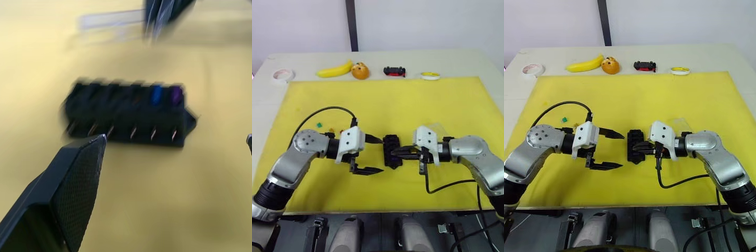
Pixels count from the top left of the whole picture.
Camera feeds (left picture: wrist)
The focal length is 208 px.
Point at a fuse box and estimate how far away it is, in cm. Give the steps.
Location: (127, 115)
Edge pixels: (63, 107), (196, 117)
Size in the image = √((196 - 63)² + (117 - 107)²) = 133 px
Actual size ≈ 10.2 cm
Depth = focal length × actual size / size in the image = 208 × 10.2 / 133 = 16.0 cm
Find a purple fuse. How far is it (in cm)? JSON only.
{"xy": [175, 94], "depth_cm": 15.1}
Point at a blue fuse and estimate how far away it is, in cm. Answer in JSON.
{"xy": [156, 94], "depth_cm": 15.3}
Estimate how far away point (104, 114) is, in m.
0.150
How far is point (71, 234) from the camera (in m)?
0.065
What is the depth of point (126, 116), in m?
0.148
